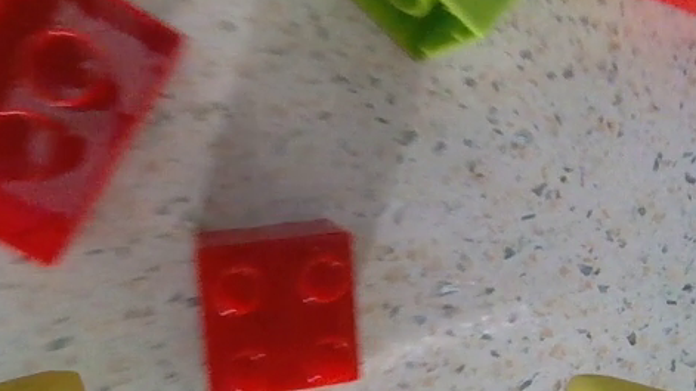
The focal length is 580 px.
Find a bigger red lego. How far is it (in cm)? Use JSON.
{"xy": [27, 121], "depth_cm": 9.9}
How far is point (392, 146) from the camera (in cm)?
13.6
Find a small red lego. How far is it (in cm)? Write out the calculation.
Location: (278, 309)
Edge pixels: (203, 317), (354, 303)
Size in the image = √((354 - 203)² + (317 - 303)²) = 152 px
Physical size ≈ 2.9 cm
Distance from the camera = focal length · physical size / size in the image = 580 · 2.9 / 152 = 11.1 cm
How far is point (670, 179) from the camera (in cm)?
15.3
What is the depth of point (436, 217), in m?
0.140
